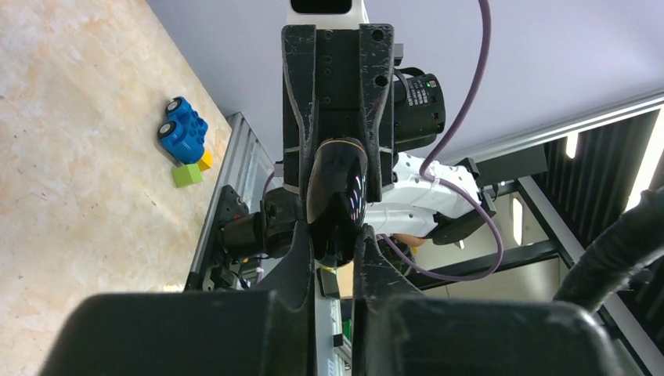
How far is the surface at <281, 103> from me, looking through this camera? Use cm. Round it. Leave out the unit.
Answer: 70
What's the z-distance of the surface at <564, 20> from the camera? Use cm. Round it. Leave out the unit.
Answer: 62
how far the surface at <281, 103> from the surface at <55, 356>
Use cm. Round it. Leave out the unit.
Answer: 70
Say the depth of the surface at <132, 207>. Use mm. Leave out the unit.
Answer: 363
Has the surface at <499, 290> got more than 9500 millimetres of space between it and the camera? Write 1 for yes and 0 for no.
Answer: 0
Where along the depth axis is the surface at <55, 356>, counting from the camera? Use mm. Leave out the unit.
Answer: 31
